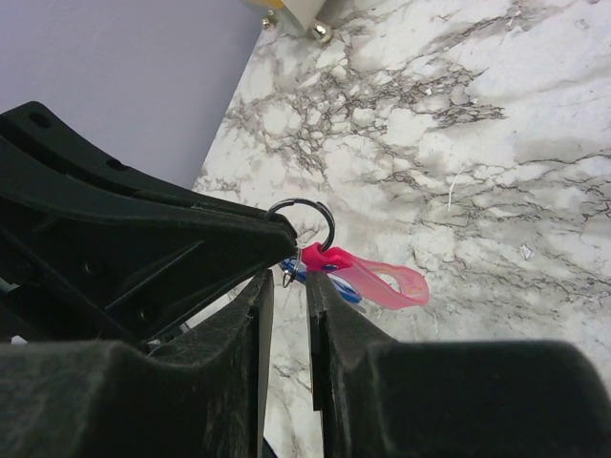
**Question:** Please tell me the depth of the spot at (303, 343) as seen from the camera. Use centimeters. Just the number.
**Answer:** 39.6

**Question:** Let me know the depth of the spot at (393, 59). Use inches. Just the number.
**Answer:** 16.8

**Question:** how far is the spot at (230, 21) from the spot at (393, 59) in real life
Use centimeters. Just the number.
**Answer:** 44.2

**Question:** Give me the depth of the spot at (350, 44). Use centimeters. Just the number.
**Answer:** 49.6

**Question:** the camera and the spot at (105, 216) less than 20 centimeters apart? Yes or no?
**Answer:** Yes

